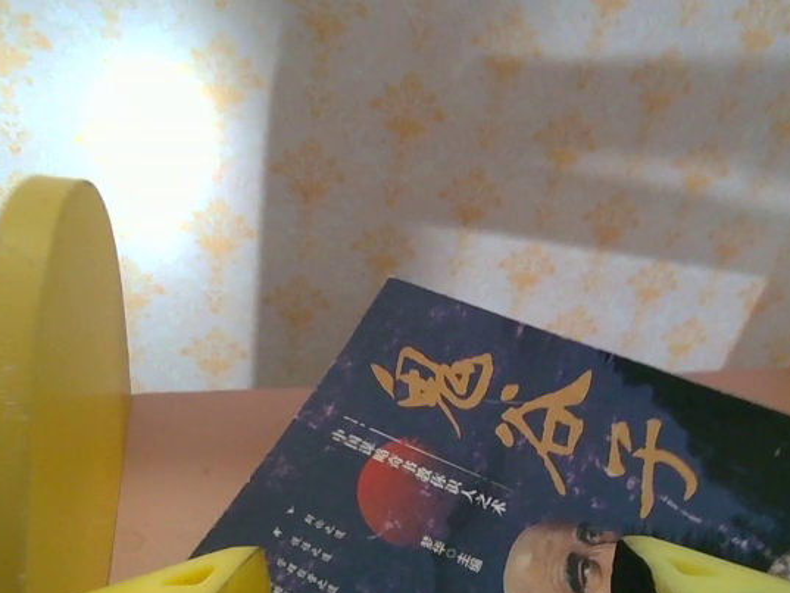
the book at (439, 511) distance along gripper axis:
92 millimetres
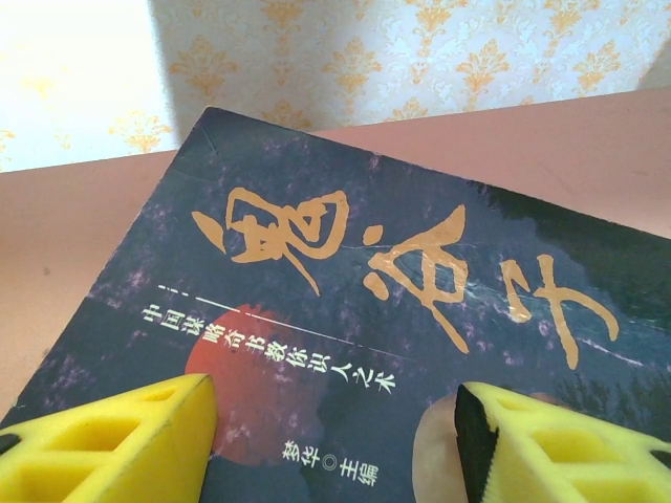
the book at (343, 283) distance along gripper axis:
40 millimetres
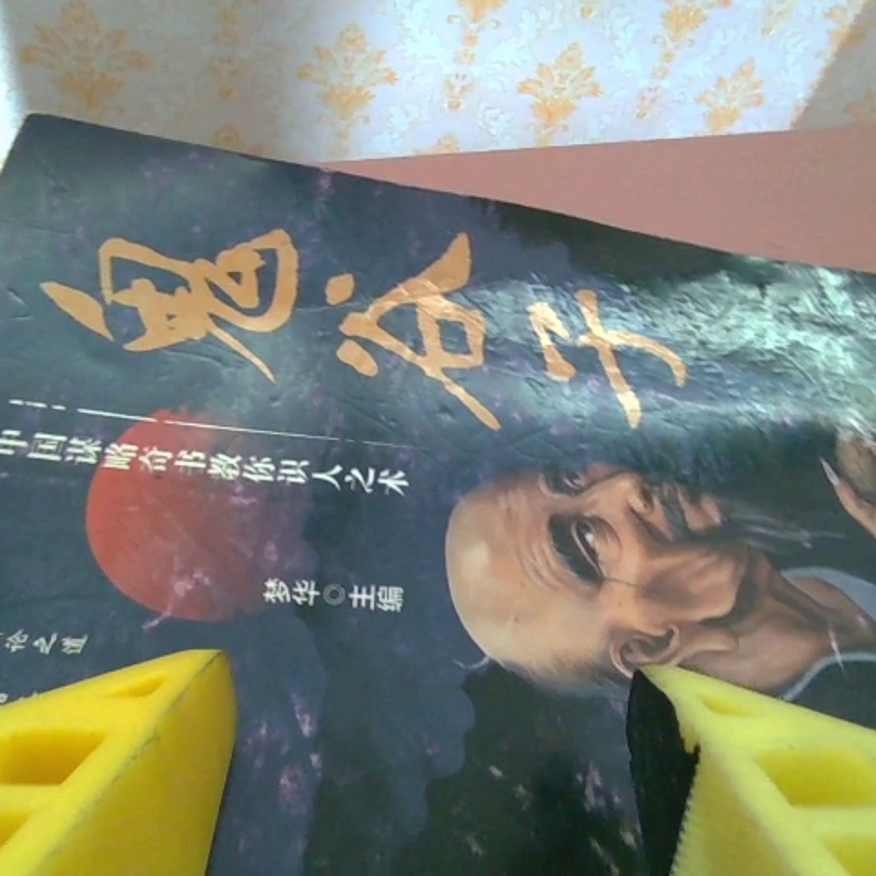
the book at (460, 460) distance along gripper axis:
47 millimetres
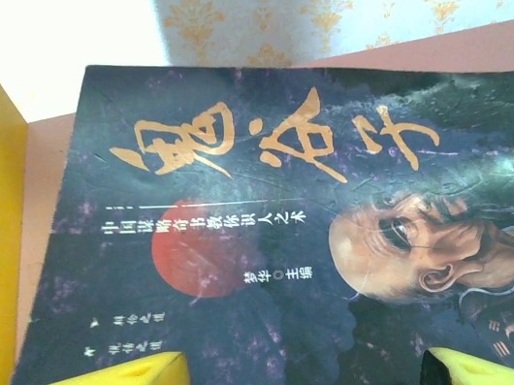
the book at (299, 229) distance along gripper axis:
43 millimetres
